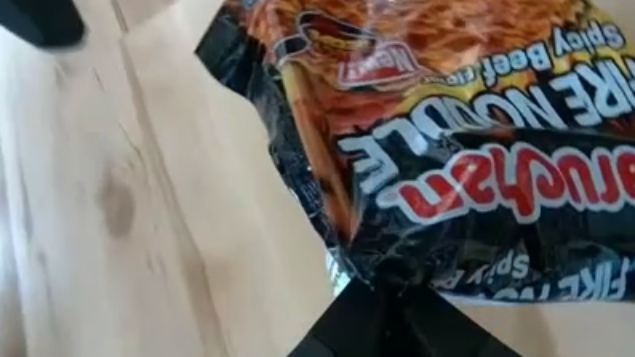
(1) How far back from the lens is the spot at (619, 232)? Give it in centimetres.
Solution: 10.2 cm.
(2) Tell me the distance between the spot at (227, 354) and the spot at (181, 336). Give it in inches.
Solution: 0.9 in.
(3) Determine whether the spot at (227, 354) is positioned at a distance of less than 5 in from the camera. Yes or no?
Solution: No.
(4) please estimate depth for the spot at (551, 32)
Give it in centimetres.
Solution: 13.1 cm.
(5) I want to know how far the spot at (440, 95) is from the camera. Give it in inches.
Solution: 4.5 in.
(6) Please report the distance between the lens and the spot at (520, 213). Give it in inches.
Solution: 3.9 in.
